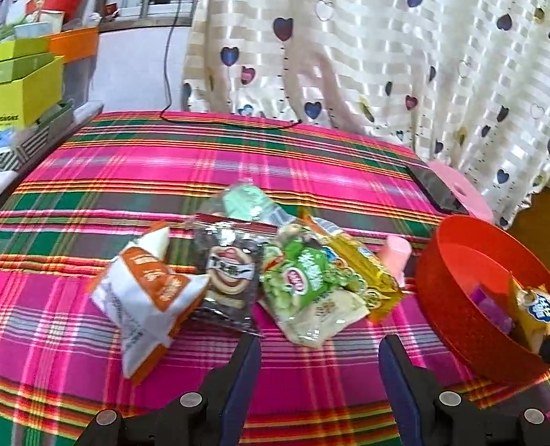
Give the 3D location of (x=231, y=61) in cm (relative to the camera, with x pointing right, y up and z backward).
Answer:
(-10.5, 35.8, -58.4)

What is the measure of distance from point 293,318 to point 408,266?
0.558ft

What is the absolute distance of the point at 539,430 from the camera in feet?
0.126

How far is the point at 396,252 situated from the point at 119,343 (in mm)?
249

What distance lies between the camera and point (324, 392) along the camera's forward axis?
179mm

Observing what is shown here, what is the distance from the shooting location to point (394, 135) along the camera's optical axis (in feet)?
2.533

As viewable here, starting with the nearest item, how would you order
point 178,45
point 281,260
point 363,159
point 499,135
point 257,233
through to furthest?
point 281,260
point 257,233
point 363,159
point 178,45
point 499,135

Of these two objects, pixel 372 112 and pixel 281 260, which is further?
pixel 372 112

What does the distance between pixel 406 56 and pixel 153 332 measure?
31.47 inches

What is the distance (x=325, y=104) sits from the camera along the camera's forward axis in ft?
2.277

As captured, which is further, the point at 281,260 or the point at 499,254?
the point at 499,254

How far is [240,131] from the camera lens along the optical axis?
0.548 metres

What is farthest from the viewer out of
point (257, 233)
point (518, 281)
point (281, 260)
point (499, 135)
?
point (499, 135)

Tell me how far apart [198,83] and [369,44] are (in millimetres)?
422

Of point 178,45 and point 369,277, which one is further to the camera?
point 178,45

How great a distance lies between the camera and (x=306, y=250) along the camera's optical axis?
0.215m

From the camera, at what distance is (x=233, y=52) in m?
0.573

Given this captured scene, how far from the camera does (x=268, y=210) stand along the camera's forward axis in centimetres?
25.2

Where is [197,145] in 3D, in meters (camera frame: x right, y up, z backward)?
(-0.128, 0.128, -0.466)

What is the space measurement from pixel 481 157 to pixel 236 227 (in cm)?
92.7

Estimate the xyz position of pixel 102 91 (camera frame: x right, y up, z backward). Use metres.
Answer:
(-0.495, 0.384, -0.681)

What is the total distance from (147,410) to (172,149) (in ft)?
1.254

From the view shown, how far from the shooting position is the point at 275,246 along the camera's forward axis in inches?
8.89
